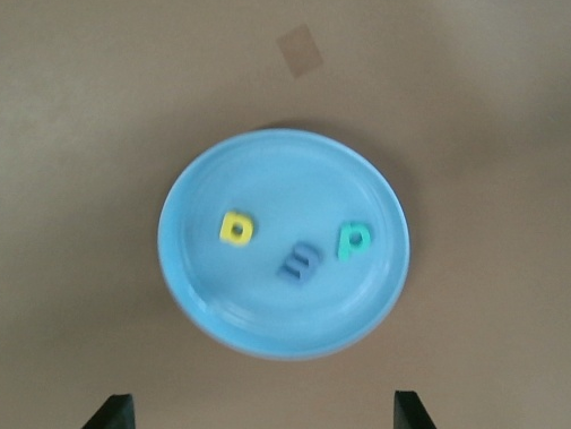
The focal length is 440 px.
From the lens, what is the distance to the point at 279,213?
35.3 cm

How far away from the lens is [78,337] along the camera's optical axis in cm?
41.7

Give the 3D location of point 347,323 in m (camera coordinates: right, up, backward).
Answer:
(0.054, -0.094, -0.375)

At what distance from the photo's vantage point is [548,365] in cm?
39.3

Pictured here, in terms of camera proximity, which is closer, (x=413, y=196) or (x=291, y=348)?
(x=413, y=196)

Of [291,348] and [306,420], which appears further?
[306,420]

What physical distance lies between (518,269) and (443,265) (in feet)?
0.206

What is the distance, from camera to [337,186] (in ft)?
1.120

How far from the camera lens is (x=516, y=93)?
31.3 cm

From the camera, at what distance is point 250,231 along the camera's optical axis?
35.5 centimetres

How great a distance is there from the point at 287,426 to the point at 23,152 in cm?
35.2

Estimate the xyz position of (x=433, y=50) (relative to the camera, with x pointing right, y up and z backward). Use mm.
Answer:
(103, 114, -307)

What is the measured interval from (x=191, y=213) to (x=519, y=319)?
0.299 metres

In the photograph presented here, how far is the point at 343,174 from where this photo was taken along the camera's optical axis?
33.6 centimetres

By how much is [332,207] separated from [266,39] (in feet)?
0.436

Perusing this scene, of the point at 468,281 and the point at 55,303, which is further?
the point at 55,303

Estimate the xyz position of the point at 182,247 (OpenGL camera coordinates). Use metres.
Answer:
(-0.084, -0.027, -0.359)

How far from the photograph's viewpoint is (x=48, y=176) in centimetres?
36.0

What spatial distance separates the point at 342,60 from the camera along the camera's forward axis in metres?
0.314

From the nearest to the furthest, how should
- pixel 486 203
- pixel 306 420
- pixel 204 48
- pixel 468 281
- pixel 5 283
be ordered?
1. pixel 204 48
2. pixel 486 203
3. pixel 468 281
4. pixel 5 283
5. pixel 306 420

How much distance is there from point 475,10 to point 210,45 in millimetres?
182

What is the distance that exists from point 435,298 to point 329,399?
0.148 meters

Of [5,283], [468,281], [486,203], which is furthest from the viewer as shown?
[5,283]
